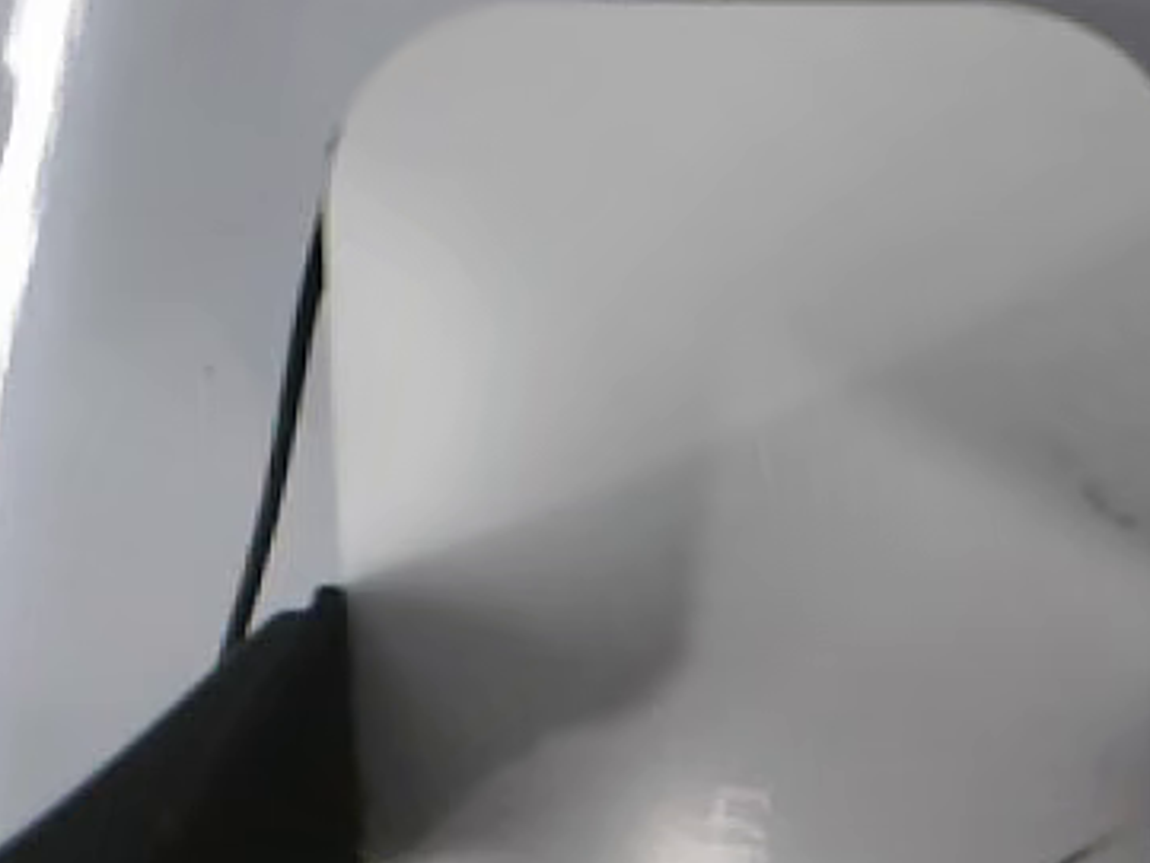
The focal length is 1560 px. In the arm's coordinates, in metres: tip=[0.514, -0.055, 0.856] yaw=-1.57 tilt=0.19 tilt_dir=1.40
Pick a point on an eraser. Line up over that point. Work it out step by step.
Eraser: pixel (756, 603)
Where the gripper would land: (747, 711)
Gap right in the picture ≈ 0.002 m
Gap up in the picture ≈ 0.015 m
Picture right, in the arm's axes = (cos(yaw), sin(yaw)) = (cos(-1.57), sin(-1.57)) = (0.001, -1.000)
Picture up, in the arm's axes = (-sin(yaw), cos(yaw)) = (1.000, 0.001)
Move = gap right * picture right + gap up * picture up = 0.002 * (0.001, -1.000) + 0.015 * (1.000, 0.001) = (0.015, -0.002) m
Goal = tip + move = (0.514, -0.055) + (0.015, -0.002) = (0.529, -0.057) m
Length of the move = sqrt(0.015^2 + (-0.002)^2) = 0.015 m
Lined up before the move (within 0.02 m)? 0.015 < 0.02, so yes
